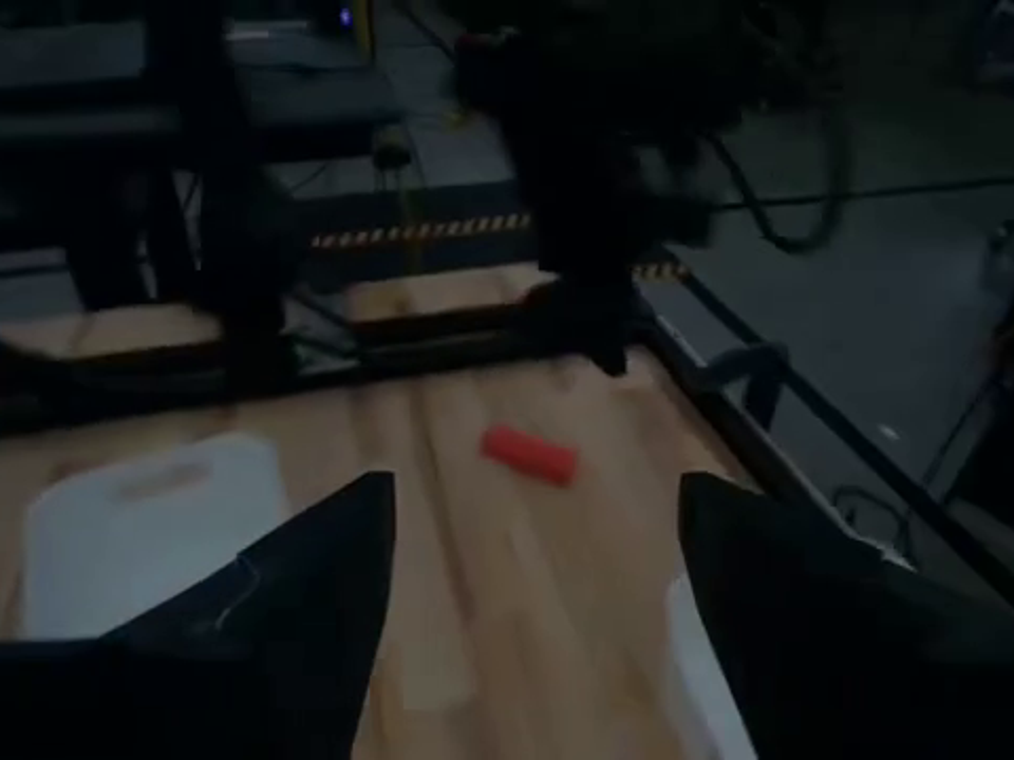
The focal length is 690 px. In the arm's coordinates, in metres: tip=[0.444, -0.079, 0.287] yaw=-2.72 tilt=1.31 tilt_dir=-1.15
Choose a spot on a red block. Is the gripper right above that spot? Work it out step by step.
Red block: at (543, 461)
Where the gripper would land: below the image
Error right in the image ≈ 0.039 m
Error up in the image ≈ 0.319 m
Image right, in the arm's axes = (cos(yaw), sin(yaw)) = (cos(-2.72), sin(-2.72)) = (-0.912, -0.409)
Image up, in the arm's axes = (-sin(yaw), cos(yaw)) = (0.409, -0.912)
Move = error right × image right + error up × image up = 0.039 × (-0.912, -0.409) + 0.319 × (0.409, -0.912) = (0.095, -0.307) m
Goal = tip + move = (0.444, -0.079) + (0.095, -0.307) = (0.539, -0.386) m
Distance to move = √(0.095² + (-0.307)²) = 0.321 m
Lined up (within 0.02 m)? 0.321 ≥ 0.02, so no
